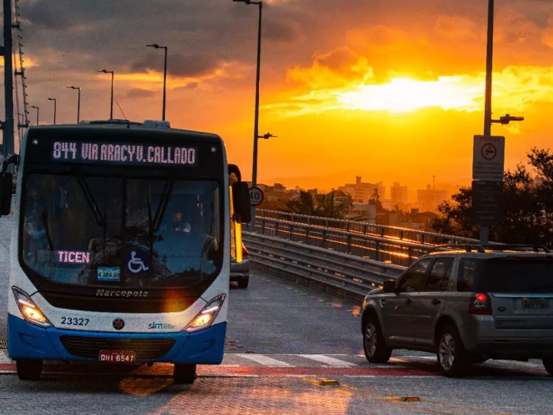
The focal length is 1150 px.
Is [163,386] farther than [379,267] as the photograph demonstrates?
No

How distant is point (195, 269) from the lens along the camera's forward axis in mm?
11962

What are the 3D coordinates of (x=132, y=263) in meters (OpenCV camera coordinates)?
(-1.48, 0.57, 11.83)

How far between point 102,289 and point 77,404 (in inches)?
64.0

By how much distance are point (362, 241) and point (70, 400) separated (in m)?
19.1

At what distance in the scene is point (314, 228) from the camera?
111 feet

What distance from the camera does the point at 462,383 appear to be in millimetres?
13509

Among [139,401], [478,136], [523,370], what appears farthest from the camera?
[478,136]

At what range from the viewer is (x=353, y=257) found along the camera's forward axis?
2781 centimetres

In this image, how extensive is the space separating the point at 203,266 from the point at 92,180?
4.91 ft

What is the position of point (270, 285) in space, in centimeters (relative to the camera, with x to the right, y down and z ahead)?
(-16, 213, 3149)

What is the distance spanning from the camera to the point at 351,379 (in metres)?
13.6

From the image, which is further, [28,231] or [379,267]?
[379,267]

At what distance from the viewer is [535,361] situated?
1765cm

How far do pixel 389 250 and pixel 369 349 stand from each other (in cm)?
1042

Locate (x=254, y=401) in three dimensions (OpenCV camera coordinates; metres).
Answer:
(-0.21, 1.86, 10.99)

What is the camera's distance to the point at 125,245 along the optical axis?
11891 millimetres

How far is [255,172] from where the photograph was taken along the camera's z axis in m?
47.5

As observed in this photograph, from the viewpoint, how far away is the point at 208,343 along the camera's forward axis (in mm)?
11897

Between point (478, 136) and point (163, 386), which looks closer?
point (163, 386)

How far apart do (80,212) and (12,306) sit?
119 cm

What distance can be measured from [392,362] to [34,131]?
6878mm

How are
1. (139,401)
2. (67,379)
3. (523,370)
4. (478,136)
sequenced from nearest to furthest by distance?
(139,401) < (67,379) < (523,370) < (478,136)
